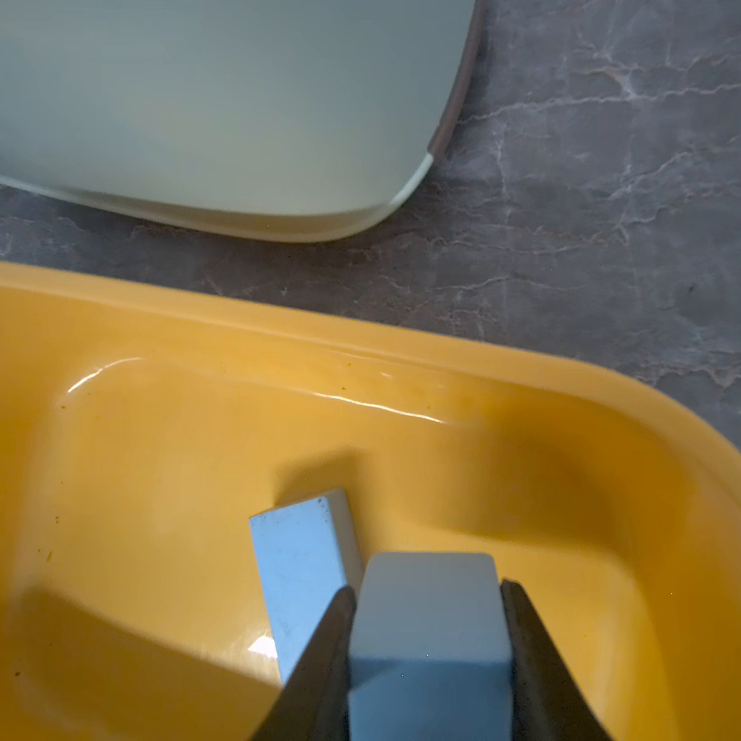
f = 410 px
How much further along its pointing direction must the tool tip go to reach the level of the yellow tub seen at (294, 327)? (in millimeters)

approx. 15 mm

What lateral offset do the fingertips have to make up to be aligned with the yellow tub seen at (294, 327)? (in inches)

1.1 in to the left

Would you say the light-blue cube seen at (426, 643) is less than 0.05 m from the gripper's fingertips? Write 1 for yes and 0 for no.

1

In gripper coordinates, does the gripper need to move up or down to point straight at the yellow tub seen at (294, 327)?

up

